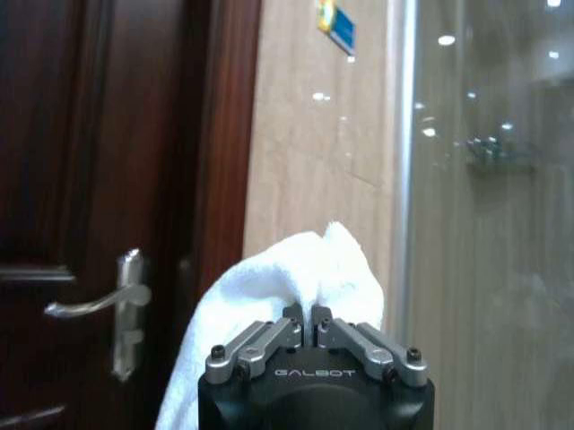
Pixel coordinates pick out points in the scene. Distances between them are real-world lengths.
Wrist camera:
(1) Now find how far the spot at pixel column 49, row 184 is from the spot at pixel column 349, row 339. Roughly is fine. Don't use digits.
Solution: Four hundred thirty-nine millimetres.
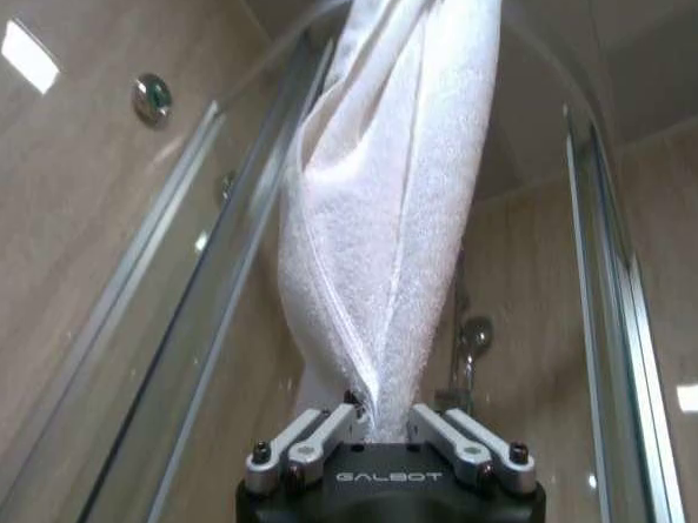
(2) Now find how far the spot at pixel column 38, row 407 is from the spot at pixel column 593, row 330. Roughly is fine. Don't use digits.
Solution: Nine hundred fifty millimetres.
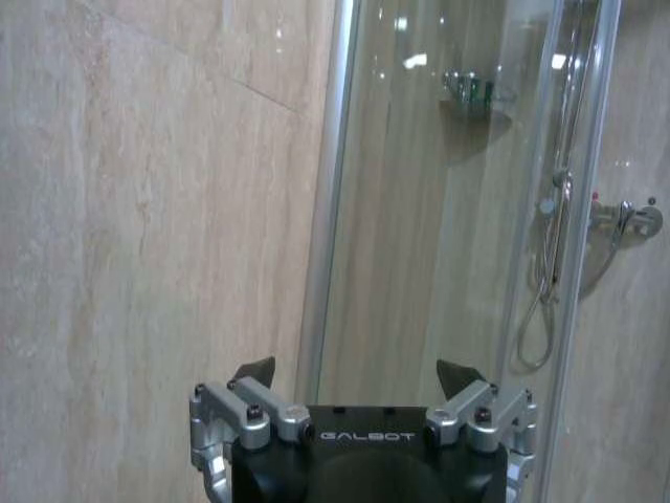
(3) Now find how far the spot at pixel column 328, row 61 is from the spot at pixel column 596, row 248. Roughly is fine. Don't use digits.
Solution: One thousand eighteen millimetres.
